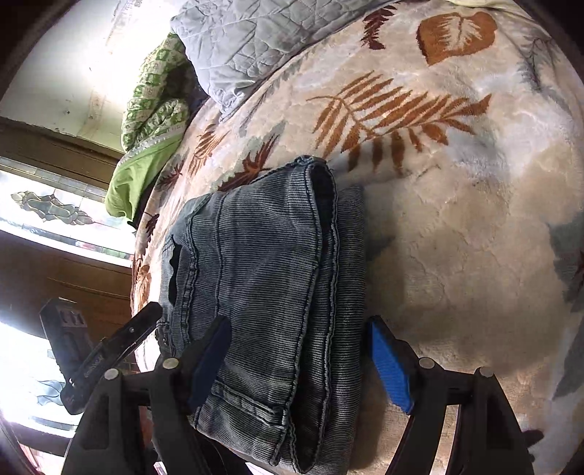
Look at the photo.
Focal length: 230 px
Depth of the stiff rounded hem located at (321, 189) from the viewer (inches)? 5.0 in.
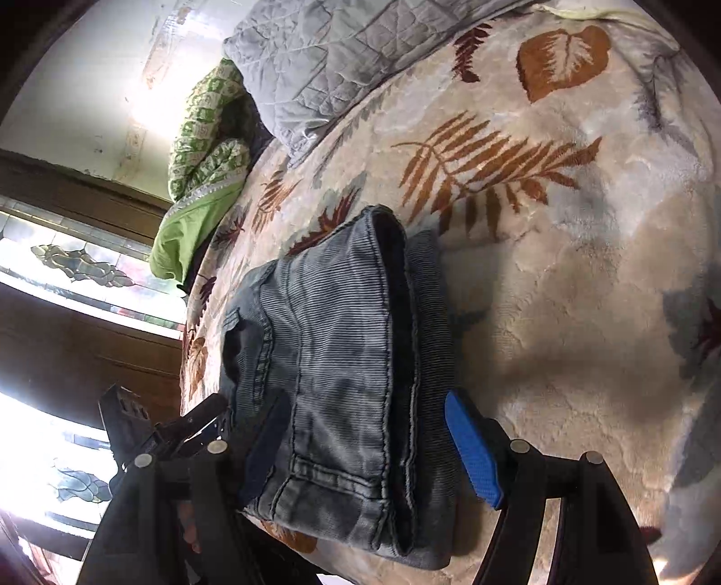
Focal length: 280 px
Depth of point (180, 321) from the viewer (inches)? 38.5 in.
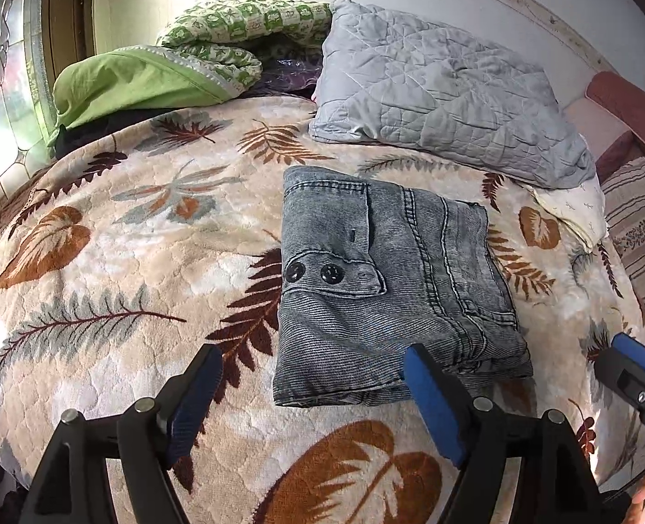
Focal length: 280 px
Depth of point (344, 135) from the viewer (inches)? 18.2 in.
